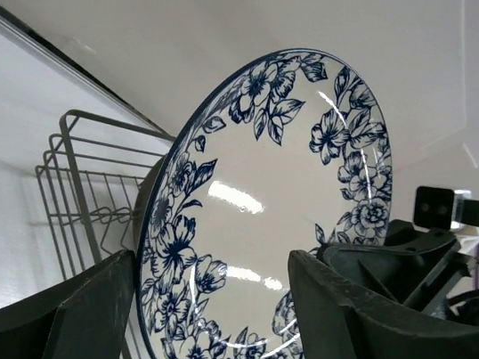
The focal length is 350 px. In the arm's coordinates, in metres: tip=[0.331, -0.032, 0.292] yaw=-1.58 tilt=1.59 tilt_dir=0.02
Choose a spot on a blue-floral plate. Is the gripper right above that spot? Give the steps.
Blue-floral plate: pixel (277, 168)
Where the gripper would land: (164, 277)
Error right in the picture ≈ 0.037 m
Error up in the picture ≈ 0.077 m
Picture right, in the arm's axes = (cos(yaw), sin(yaw)) = (cos(-1.58), sin(-1.58)) = (-0.009, -1.000)
Picture up, in the arm's axes = (-sin(yaw), cos(yaw)) = (1.000, -0.009)
Move = error right × picture right + error up × picture up = 0.037 × (-0.009, -1.000) + 0.077 × (1.000, -0.009) = (0.077, -0.038) m
New position = tip + move = (0.331, -0.032) + (0.077, -0.038) = (0.408, -0.070) m
Distance to move = √(0.077² + (-0.038)²) = 0.086 m
Lined up (within 0.02 m)? 0.086 ≥ 0.02, so no
